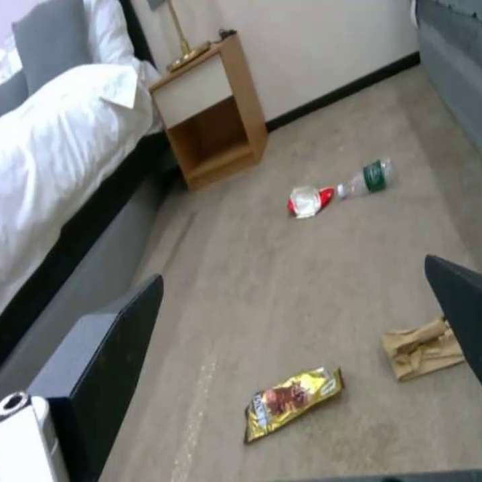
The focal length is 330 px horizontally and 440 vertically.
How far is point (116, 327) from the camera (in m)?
0.091
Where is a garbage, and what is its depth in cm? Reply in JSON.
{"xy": [428, 349], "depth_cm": 57.2}
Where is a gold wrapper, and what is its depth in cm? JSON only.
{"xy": [276, 406], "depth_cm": 64.6}
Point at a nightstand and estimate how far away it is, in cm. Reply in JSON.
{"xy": [207, 104], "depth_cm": 153.8}
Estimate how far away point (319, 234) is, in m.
1.004
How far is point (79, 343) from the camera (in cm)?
8.7
